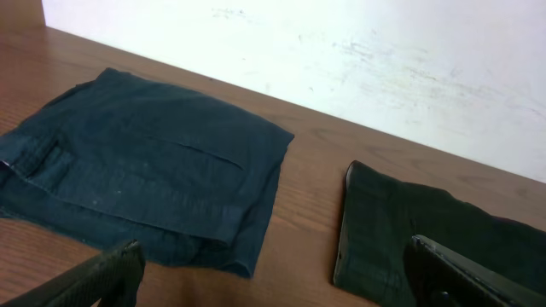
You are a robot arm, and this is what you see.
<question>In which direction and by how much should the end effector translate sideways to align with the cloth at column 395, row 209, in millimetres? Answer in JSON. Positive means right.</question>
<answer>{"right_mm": 158}</answer>
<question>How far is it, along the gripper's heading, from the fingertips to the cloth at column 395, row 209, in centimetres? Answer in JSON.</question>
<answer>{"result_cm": 22.2}</answer>
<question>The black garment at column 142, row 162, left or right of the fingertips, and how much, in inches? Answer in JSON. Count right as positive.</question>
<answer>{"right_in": -5.1}</answer>
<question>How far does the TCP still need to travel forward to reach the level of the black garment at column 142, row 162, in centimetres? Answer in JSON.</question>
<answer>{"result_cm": 16.9}</answer>
